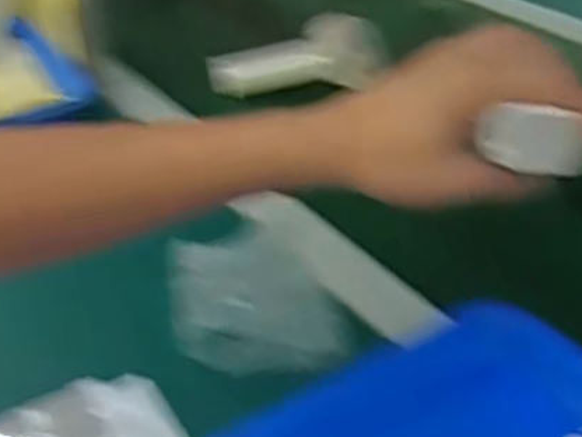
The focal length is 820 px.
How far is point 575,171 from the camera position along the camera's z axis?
1.257 feet

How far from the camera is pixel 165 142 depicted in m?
0.363

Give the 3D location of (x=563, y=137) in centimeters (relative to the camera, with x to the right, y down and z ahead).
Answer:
(12.3, -3.6, 37.6)

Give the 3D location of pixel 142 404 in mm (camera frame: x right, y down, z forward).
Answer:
(-89, 110, 482)

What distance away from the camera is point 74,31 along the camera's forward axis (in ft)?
3.183

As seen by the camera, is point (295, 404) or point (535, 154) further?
point (295, 404)

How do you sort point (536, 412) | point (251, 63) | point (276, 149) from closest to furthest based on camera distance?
point (276, 149) < point (536, 412) < point (251, 63)

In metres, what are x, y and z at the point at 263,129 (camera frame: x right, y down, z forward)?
(-0.013, -0.040, 0.373)

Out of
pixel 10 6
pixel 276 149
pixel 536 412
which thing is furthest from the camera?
pixel 10 6

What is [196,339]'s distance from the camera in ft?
1.665

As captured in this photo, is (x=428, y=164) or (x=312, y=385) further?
(x=312, y=385)

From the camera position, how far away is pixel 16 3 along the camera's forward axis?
3.071 ft

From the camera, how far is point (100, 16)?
3.258 ft

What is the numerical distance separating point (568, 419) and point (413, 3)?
64.8 centimetres

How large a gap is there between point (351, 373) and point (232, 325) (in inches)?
3.21

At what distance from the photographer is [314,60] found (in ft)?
2.587

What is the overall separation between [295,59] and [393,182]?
425mm

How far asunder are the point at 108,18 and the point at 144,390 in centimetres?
65.9

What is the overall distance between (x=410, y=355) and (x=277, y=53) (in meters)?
0.416

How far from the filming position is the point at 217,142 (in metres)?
0.369

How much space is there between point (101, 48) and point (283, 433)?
0.700 meters

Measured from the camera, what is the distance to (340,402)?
43.8 centimetres

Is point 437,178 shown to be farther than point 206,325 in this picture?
No
